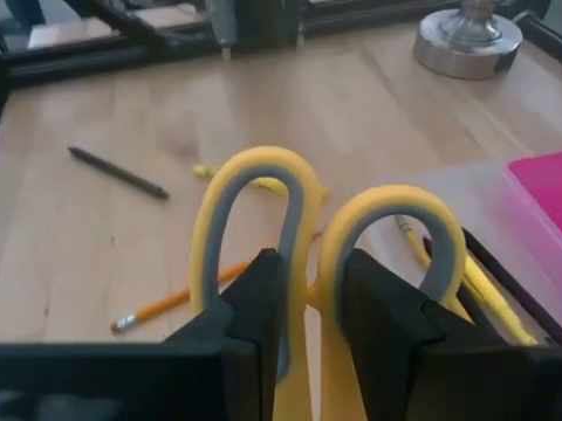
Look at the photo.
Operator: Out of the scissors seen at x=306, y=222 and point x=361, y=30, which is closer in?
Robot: the scissors seen at x=306, y=222
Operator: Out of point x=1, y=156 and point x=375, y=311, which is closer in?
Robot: point x=375, y=311
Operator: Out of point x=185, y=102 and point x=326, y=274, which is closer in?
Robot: point x=326, y=274
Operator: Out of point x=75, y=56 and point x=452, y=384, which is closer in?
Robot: point x=452, y=384
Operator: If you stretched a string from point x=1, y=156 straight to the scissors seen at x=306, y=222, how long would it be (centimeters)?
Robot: about 45.4cm
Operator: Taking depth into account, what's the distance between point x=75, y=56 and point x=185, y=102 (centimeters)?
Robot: about 19.2cm
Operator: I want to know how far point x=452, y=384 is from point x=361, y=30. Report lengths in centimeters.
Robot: about 60.2cm
